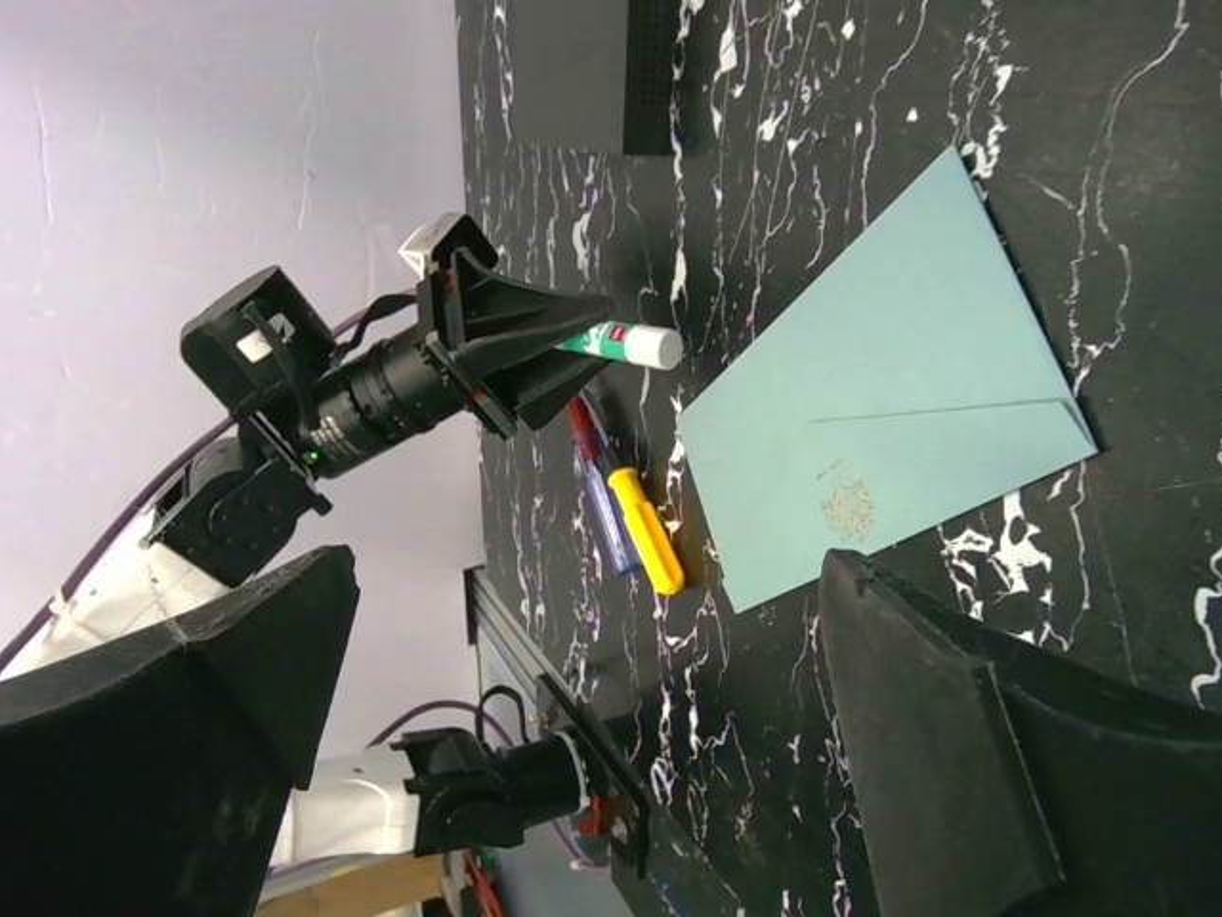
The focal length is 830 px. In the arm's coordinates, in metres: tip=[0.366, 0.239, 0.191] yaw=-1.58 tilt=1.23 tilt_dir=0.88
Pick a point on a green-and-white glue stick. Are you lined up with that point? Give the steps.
Green-and-white glue stick: pixel (644, 344)
Going straight down, the gripper lands at: (1172, 466)
Error right in the picture ~ -0.236 m
Error up in the picture ~ 0.015 m
Picture right, in the arm's axes = (cos(yaw), sin(yaw)) = (cos(-1.58), sin(-1.58)) = (-0.009, -1.000)
Picture up, in the arm's axes = (-sin(yaw), cos(yaw)) = (1.000, -0.009)
Move = error right * picture right + error up * picture up = -0.236 * (-0.009, -1.000) + 0.015 * (1.000, -0.009) = (0.017, 0.236) m
New position = tip + move = (0.366, 0.239) + (0.017, 0.236) = (0.383, 0.475) m
Length of the move = sqrt(0.017**2 + 0.236**2) = 0.237 m
Lined up (within 0.02 m)? 0.237 >= 0.02, so no
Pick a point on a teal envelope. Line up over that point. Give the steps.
Teal envelope: pixel (890, 411)
Going straight down, the gripper lands at: (1172, 466)
Error right in the picture ~ -0.103 m
Error up in the picture ~ -0.001 m
Picture right, in the arm's axes = (cos(yaw), sin(yaw)) = (cos(-1.58), sin(-1.58)) = (-0.009, -1.000)
Picture up, in the arm's axes = (-sin(yaw), cos(yaw)) = (1.000, -0.009)
Move = error right * picture right + error up * picture up = -0.103 * (-0.009, -1.000) + (-0.001) * (1.000, -0.009) = (0.000, 0.103) m
New position = tip + move = (0.366, 0.239) + (0.000, 0.103) = (0.366, 0.342) m
Length of the move = sqrt(0.000**2 + 0.103**2) = 0.103 m
Lined up to begin with (within 0.02 m)? 0.103 >= 0.02, so no
